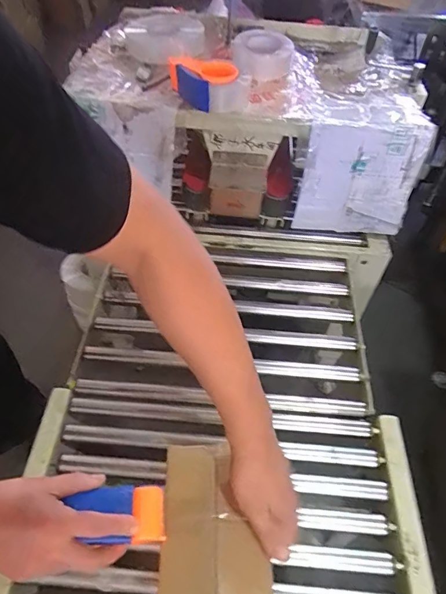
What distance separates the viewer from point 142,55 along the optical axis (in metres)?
0.896

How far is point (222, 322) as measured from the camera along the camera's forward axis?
0.421 m

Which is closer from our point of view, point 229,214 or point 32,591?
point 32,591

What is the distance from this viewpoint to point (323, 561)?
596 millimetres

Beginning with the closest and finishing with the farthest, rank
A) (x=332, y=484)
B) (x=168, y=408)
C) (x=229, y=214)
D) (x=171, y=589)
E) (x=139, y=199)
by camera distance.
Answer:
(x=139, y=199) < (x=171, y=589) < (x=332, y=484) < (x=168, y=408) < (x=229, y=214)

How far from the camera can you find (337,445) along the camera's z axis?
0.694 meters

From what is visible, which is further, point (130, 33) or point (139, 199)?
point (130, 33)

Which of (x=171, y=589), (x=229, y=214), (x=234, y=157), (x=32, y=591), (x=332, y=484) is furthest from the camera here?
(x=229, y=214)

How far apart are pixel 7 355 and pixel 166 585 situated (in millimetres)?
466

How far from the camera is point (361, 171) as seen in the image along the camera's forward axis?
2.718 ft

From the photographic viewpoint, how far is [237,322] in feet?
1.438

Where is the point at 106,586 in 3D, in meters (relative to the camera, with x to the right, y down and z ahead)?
(-0.156, 0.391, 0.567)

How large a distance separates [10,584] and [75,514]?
9.54 inches

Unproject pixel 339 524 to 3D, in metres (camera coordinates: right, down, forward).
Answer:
(0.172, 0.338, 0.625)

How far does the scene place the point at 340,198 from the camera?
2.942 ft

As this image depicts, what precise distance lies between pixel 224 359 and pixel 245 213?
611 millimetres

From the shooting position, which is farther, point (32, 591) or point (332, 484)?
point (332, 484)

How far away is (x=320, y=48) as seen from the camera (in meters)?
1.020

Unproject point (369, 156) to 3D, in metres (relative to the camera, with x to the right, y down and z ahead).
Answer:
(0.278, -0.267, 0.796)

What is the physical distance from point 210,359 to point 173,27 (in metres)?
0.823

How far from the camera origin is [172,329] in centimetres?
42.7

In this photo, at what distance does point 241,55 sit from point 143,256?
635 millimetres

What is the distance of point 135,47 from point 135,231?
718 millimetres
